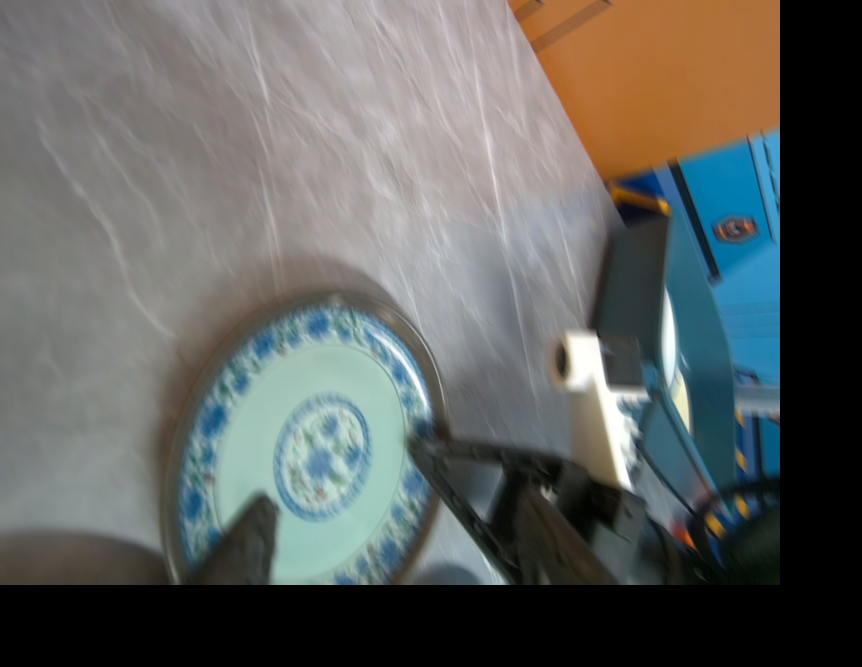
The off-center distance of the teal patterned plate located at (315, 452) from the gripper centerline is 39 mm left.
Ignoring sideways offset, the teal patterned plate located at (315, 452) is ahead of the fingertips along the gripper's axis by 77 mm.
